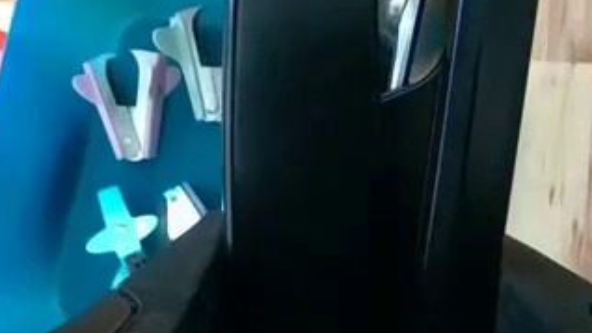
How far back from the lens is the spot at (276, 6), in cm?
7.6
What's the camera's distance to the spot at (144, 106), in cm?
29.5
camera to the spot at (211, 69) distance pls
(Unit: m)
0.287
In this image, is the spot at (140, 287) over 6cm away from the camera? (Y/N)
Y
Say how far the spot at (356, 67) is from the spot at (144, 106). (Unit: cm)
23.4
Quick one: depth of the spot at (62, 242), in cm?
31.5
